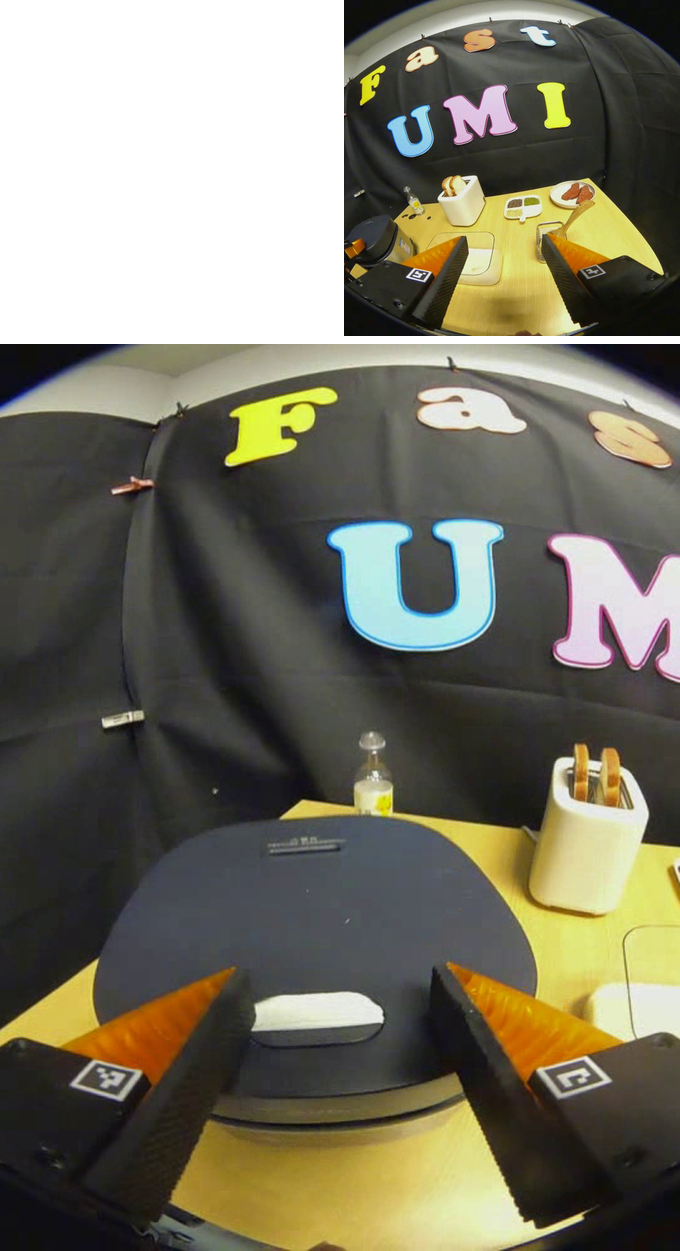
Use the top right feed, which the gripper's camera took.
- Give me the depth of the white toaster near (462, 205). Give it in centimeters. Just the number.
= 51.8
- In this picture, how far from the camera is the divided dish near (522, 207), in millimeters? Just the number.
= 599
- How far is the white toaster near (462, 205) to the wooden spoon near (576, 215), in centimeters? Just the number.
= 40.0
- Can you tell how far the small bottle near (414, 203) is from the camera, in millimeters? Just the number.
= 642
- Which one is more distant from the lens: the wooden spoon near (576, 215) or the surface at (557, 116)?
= surface at (557, 116)
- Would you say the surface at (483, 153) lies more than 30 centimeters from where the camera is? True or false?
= true
